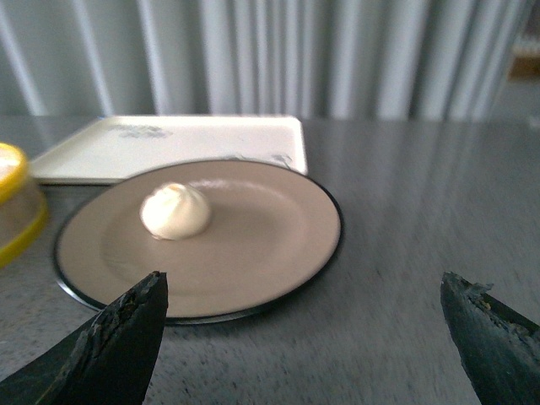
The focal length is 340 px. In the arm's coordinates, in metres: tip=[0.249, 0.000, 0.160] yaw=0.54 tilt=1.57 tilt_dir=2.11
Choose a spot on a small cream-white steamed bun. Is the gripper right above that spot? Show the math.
Small cream-white steamed bun: at (175, 211)
Spot straight below the gripper: below the image
Gap right in the image ~ -0.090 m
Gap up in the image ~ 0.159 m
Image right, in the arm's axes = (cos(yaw), sin(yaw)) = (cos(0.54), sin(0.54)) = (0.858, 0.514)
Image up, in the arm's axes = (-sin(yaw), cos(yaw)) = (-0.514, 0.858)
Move = gap right * image right + gap up * image up = -0.090 * (0.858, 0.514) + 0.159 * (-0.514, 0.858) = (-0.159, 0.090) m
New position = tip + move = (0.249, 0.000) + (-0.159, 0.090) = (0.090, 0.090) m
Distance to move = sqrt((-0.159)**2 + 0.090**2) = 0.183 m
Lined up (within 0.02 m)? 0.183 >= 0.02, so no
